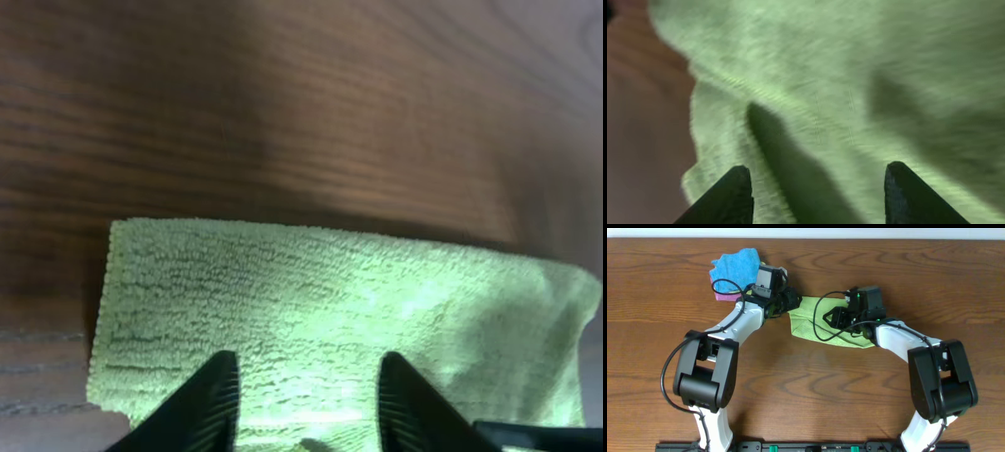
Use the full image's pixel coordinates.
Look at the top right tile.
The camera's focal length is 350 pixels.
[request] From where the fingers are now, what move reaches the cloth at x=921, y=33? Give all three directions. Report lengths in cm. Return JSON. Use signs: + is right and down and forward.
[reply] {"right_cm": 3.3, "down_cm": -3.6, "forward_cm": 2.7}
